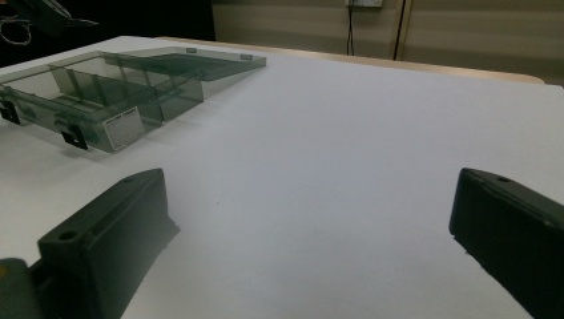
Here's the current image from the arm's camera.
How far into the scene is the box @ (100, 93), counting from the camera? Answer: 32.9 centimetres.
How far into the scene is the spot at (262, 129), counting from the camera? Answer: 28.1 centimetres.
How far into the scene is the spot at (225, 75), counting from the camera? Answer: 40.6 centimetres.
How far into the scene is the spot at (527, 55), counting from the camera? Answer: 122.5 centimetres.
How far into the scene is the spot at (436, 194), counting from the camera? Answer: 19.6 centimetres.
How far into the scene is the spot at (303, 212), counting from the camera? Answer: 19.1 centimetres.
